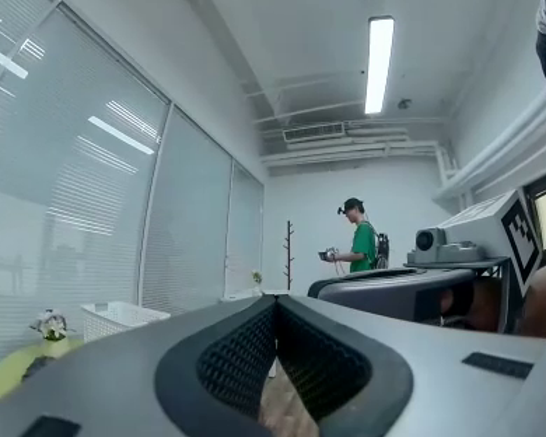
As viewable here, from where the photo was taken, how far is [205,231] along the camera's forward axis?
6.111ft

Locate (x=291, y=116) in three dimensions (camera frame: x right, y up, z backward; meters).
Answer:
(0.291, 1.555, -2.997)

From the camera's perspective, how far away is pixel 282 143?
331.8cm

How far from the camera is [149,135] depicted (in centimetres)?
125.0

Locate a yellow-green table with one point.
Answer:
(9,371)

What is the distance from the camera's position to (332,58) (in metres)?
1.948

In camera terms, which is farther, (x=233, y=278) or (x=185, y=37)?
(x=233, y=278)

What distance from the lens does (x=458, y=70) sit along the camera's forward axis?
1718 millimetres

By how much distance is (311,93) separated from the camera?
2528 mm

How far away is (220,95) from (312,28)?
121.2cm

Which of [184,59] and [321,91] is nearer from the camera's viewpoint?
[184,59]

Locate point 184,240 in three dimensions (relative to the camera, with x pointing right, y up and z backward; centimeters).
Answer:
(-70.0, -18.1, -160.8)

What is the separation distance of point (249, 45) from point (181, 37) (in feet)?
2.375

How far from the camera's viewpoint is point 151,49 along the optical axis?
1119mm

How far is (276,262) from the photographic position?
317.7 cm

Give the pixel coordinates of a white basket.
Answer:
(121, 318)

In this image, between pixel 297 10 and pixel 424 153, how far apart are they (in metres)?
2.569

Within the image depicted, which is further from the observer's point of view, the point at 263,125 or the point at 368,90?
the point at 263,125

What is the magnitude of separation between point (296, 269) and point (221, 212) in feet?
5.027
